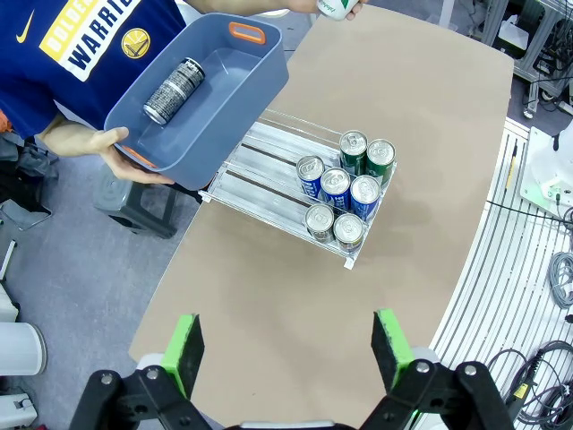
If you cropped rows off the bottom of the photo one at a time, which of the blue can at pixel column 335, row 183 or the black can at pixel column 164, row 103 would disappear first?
The blue can.
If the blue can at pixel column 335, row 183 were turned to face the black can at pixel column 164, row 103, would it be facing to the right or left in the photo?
Left.
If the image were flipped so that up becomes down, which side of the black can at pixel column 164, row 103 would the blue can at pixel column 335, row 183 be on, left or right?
Right.
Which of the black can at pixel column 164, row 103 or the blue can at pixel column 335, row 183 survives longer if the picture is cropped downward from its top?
The blue can.
